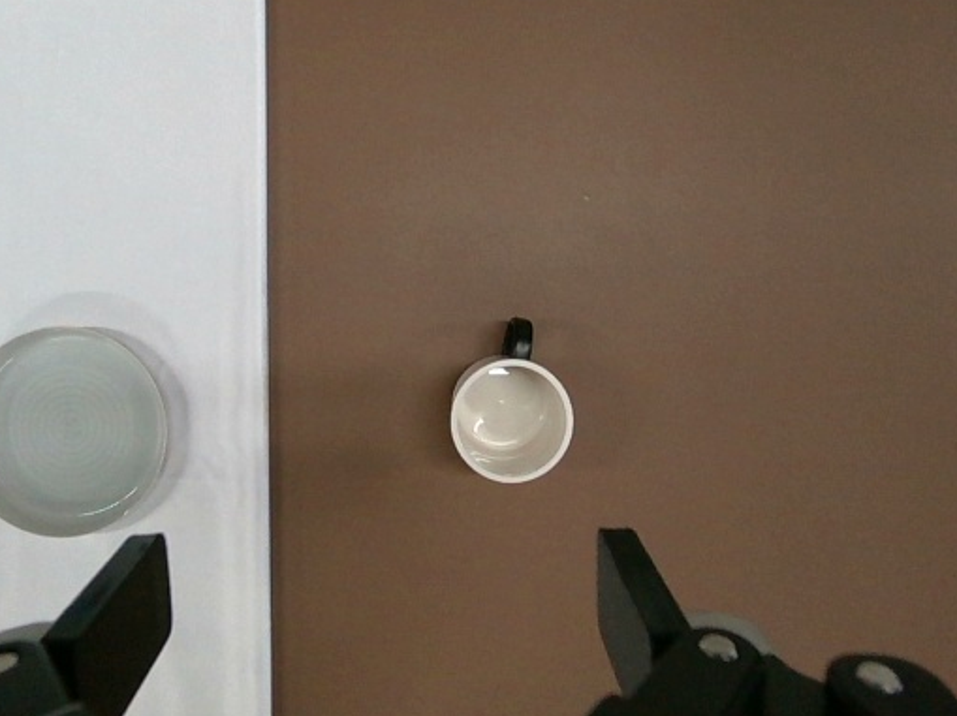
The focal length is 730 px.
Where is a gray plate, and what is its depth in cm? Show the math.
Location: (62, 427)
Endpoints: (63, 327), (63, 536)
Size in the image = 536 − 327 = 209 px
Physical size ≈ 18.5 cm
Distance = focal length × physical size / size in the image = 730 × 18.5 / 209 = 64.6 cm
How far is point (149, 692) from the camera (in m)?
0.65
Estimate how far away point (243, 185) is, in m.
0.65
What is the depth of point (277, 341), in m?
0.65
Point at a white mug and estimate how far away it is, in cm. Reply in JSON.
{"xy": [510, 421], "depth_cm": 64.4}
